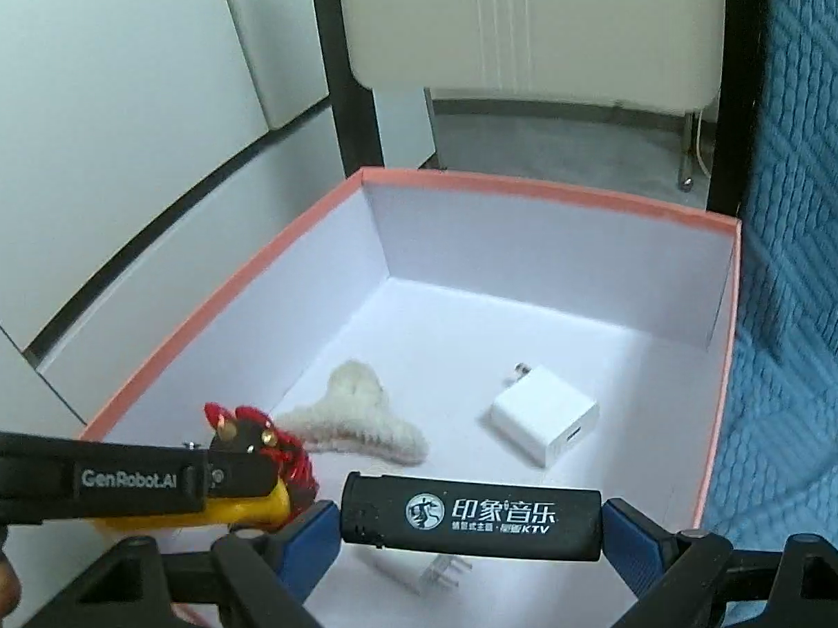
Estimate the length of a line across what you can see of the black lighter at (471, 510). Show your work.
Actual size ≈ 2.1 cm
Endpoints: (468, 556), (474, 483)
Size in pixels = sqrt((474 - 468)^2 + (556 - 483)^2) = 73 px
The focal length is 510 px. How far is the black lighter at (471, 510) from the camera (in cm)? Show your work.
Depth = focal length * actual size / size in pixels = 510 * 2.1 / 73 = 14.7 cm
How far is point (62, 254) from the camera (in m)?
0.320
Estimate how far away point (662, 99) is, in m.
0.277
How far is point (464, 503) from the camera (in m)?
0.139
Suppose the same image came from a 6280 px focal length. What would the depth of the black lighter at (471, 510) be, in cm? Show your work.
Depth = focal length * actual size / size in pixels = 6280 * 2.1 / 73 = 180.7 cm
